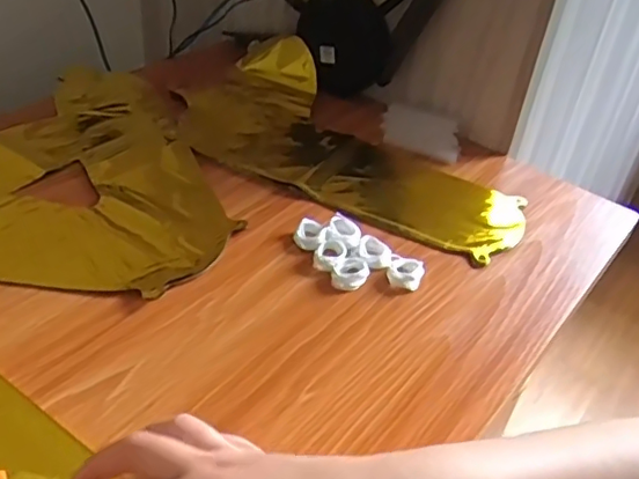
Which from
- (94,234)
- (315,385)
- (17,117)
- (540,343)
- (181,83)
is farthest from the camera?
(181,83)

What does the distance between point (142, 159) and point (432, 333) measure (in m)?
0.317

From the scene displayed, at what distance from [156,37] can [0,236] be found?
547 mm

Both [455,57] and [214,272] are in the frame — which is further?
[455,57]

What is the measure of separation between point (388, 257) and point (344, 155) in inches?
7.10

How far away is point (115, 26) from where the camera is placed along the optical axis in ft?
3.220

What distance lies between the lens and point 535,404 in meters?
1.442

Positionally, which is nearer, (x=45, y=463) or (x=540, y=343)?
(x=45, y=463)

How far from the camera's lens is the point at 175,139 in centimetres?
64.8

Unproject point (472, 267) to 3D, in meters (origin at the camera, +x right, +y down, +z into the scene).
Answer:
(0.126, 0.023, 0.539)

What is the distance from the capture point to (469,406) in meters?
0.426

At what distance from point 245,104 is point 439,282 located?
329 mm

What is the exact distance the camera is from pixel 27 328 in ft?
1.453

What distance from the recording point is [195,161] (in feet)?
2.037

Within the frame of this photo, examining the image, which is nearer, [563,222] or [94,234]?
[94,234]

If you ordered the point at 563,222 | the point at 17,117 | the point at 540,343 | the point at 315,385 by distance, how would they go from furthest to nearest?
the point at 17,117
the point at 563,222
the point at 540,343
the point at 315,385

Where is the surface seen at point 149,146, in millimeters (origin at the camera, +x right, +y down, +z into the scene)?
(-163, -90, 629)

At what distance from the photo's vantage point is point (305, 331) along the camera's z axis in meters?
0.465

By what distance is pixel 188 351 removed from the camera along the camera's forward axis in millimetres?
440

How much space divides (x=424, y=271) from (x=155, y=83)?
40.0cm

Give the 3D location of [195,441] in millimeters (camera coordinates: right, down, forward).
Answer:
(-63, 102, 331)

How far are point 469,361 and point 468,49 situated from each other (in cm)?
35.7

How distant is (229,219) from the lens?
55.2 cm
